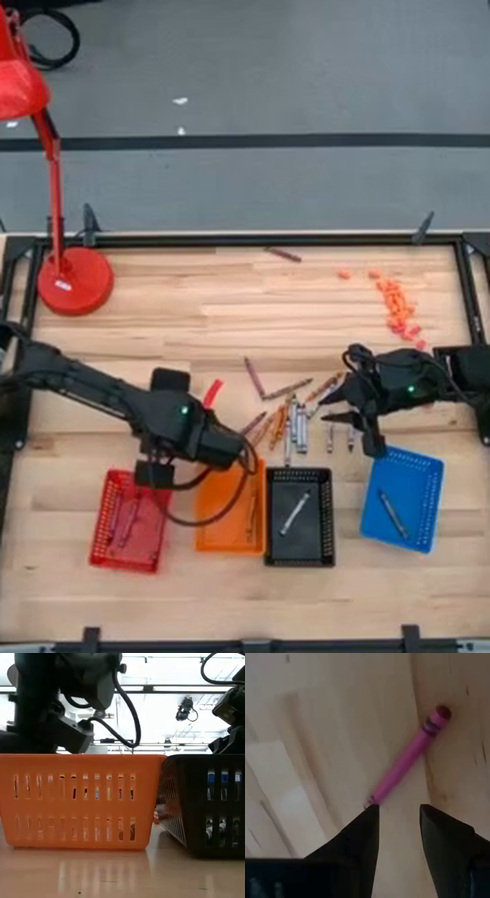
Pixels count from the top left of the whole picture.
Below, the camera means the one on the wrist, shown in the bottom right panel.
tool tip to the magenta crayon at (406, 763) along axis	24 mm
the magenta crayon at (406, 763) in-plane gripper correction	right: 3 mm; up: 20 mm
